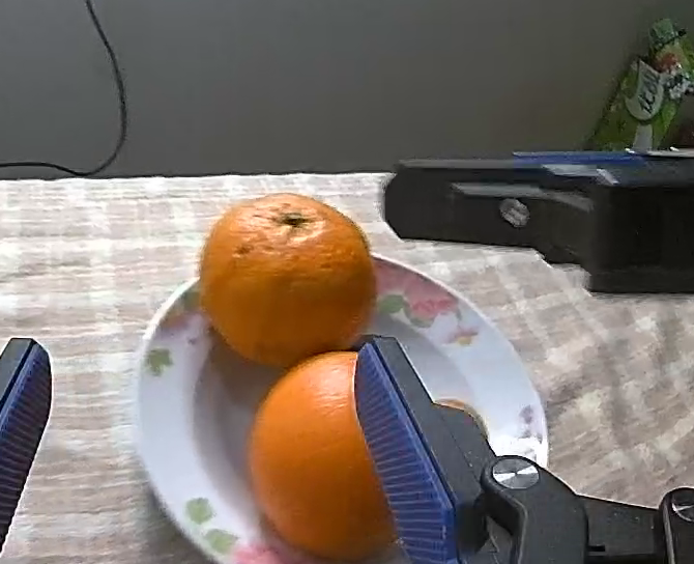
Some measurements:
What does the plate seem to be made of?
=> The plate seems to be made of glazed ceramic, though it could be a similar glossy material.
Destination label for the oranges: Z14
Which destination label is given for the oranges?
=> The destination label for the oranges is Z14.
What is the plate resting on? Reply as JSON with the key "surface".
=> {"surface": "a cloth"}
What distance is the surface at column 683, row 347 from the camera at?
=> 400 millimetres.
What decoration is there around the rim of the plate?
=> The rim is decorated with pink flowers and green leaves.
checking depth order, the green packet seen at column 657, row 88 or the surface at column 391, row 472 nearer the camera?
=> The surface at column 391, row 472.
